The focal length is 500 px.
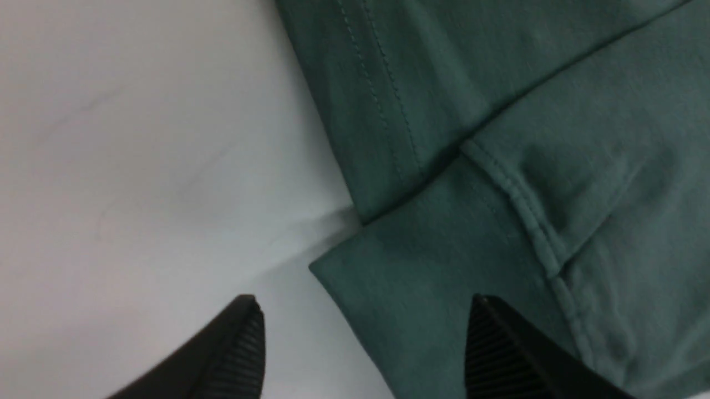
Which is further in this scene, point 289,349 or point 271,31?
point 289,349

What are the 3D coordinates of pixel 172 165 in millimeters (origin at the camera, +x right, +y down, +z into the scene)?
(-55, -12, 149)

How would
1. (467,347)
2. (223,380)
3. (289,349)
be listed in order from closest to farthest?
(223,380), (467,347), (289,349)

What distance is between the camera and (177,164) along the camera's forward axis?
148 mm

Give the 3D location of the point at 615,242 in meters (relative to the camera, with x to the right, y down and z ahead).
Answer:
(0.076, 0.011, 0.148)

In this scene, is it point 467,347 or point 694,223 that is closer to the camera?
point 467,347

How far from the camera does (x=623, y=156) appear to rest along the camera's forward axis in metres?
0.144

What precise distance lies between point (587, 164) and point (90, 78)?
0.142 metres

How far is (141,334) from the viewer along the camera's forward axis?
0.536 feet

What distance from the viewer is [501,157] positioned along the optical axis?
14.2cm

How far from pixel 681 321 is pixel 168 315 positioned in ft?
0.536

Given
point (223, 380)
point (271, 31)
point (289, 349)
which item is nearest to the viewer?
point (223, 380)

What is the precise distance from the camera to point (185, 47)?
14.0cm

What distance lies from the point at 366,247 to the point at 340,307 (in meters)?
0.020

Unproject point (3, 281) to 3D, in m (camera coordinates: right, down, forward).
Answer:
(-0.111, 0.024, 0.157)

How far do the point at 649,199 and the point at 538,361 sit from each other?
0.292 feet

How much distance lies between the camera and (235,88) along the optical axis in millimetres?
143

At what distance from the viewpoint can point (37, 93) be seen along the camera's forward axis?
0.467 ft

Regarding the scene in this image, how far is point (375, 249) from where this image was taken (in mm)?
149

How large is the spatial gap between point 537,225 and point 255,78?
9.0 centimetres

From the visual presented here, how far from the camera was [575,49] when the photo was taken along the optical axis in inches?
5.59
